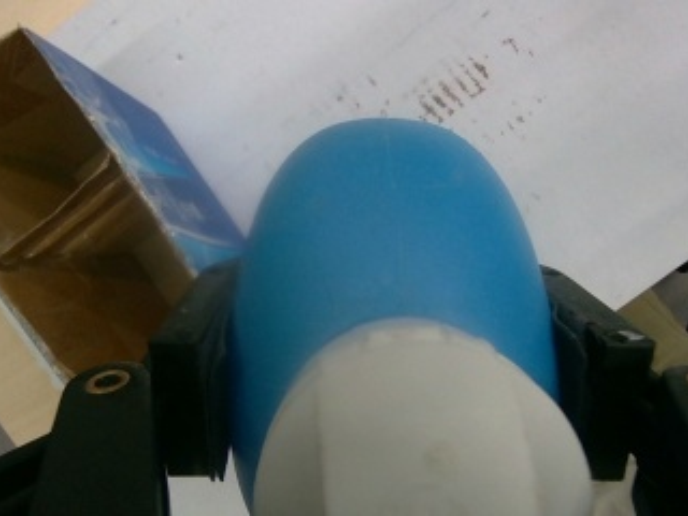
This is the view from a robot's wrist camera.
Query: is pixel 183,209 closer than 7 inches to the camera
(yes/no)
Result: no
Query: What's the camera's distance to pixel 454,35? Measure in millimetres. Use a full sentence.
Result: Pixel 454,35 is at a depth of 407 millimetres.
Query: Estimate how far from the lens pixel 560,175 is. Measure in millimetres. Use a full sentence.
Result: The estimated depth of pixel 560,175 from the camera is 409 millimetres.
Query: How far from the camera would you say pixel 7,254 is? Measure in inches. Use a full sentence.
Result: From the viewpoint of this photo, pixel 7,254 is 10.6 inches away.
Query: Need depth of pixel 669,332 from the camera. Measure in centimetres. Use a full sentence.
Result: Along the camera's viewing axis, pixel 669,332 is 52.9 centimetres out.
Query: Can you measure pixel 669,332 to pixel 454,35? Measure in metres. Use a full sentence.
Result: The distance from pixel 669,332 to pixel 454,35 is 0.405 metres.
